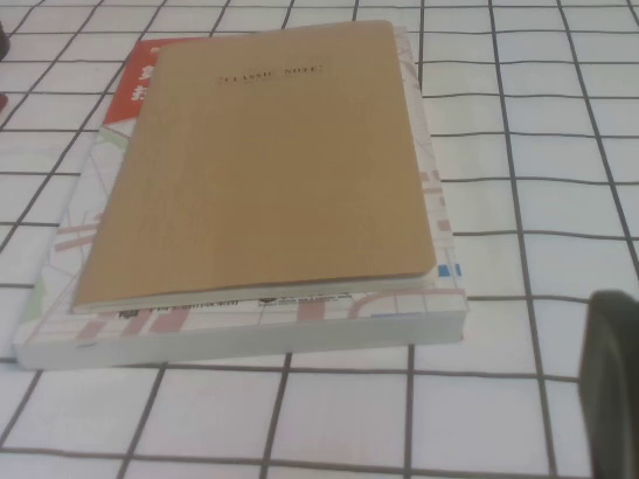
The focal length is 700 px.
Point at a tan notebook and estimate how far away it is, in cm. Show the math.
Location: (269, 181)
Edges: (118, 175), (414, 152)
Apparent size = √((414 − 118)² + (175 − 152)²) = 297 px
Real size ≈ 14.3 cm
Depth = focal length × real size / apparent size = 700 × 14.3 / 297 = 33.7 cm
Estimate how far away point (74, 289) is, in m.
0.292
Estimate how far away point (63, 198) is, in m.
0.368
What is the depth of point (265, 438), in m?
0.255
